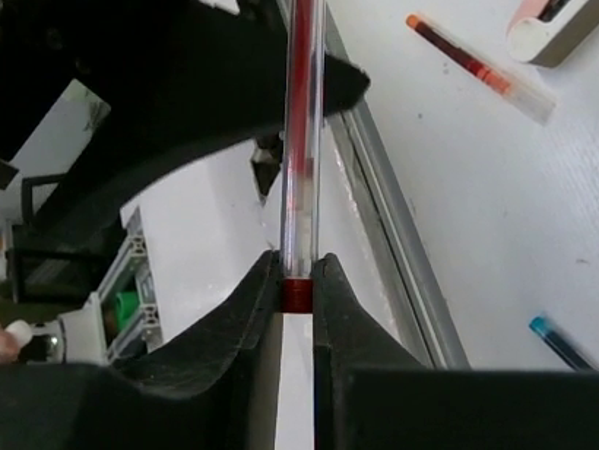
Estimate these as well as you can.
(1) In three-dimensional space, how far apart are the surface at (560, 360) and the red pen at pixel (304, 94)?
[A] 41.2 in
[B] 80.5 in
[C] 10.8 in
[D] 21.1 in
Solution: [C] 10.8 in
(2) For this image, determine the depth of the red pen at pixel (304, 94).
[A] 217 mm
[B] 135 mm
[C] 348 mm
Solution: [B] 135 mm
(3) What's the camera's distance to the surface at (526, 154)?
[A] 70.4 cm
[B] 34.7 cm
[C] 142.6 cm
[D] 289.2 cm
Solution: [B] 34.7 cm
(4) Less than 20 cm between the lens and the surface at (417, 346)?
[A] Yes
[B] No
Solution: [B] No
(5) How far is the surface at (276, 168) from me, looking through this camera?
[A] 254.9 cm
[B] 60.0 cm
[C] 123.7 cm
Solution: [B] 60.0 cm
